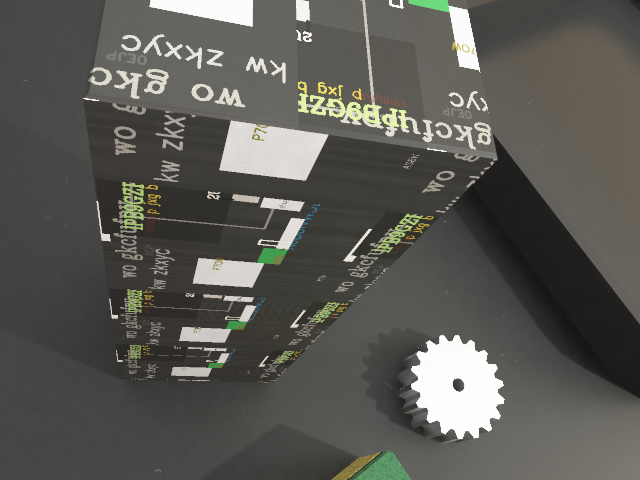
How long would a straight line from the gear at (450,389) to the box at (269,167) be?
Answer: 212 millimetres
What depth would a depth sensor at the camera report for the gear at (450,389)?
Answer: 281 millimetres
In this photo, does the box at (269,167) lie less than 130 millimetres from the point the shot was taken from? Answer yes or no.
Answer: yes
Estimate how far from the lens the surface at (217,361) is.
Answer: 233 millimetres
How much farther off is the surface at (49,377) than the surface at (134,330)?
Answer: 59 millimetres
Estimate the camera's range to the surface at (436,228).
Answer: 344 millimetres
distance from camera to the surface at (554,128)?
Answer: 408 millimetres
